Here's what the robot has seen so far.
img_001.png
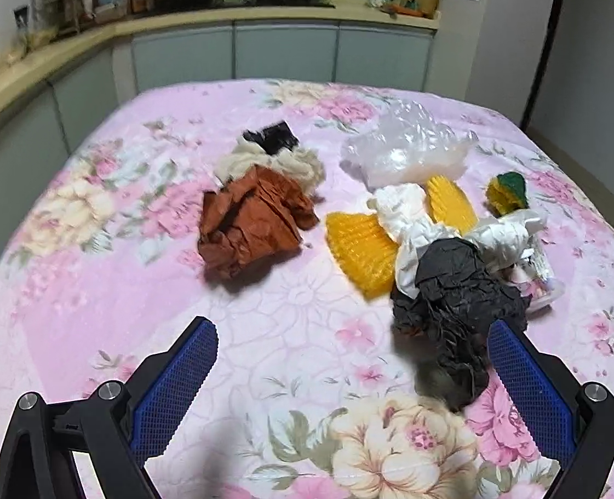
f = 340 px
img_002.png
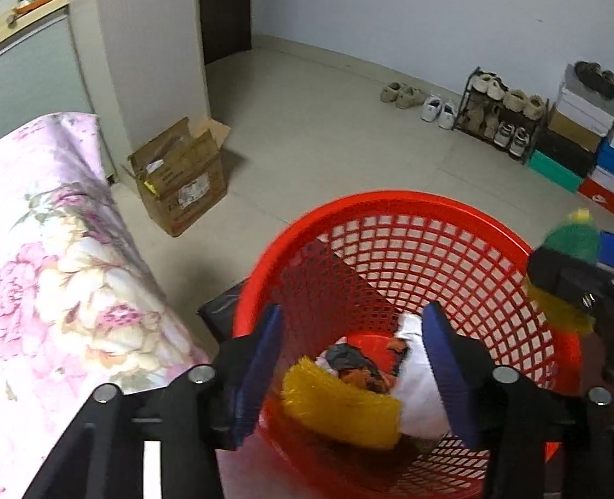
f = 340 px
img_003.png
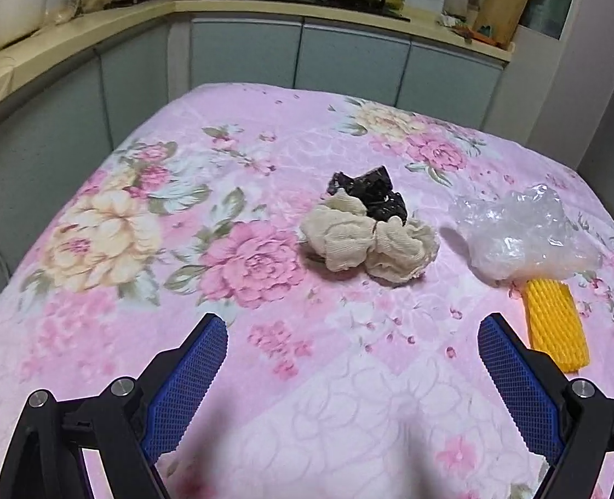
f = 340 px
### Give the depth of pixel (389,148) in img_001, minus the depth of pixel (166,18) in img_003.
-52.7cm.

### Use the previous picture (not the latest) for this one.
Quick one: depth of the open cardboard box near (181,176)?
94.1cm.

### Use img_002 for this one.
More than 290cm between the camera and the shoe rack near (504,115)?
Nope.

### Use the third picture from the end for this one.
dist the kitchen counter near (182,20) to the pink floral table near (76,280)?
102.9cm.

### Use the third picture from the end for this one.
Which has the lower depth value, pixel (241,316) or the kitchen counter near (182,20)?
Pixel (241,316).

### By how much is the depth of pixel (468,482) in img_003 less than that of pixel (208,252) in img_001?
6.2cm.

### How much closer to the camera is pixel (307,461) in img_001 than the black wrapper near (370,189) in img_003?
10.2cm.

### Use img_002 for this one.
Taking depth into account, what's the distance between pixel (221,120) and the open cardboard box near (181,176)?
62.0cm.

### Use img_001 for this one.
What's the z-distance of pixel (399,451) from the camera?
14.3cm.

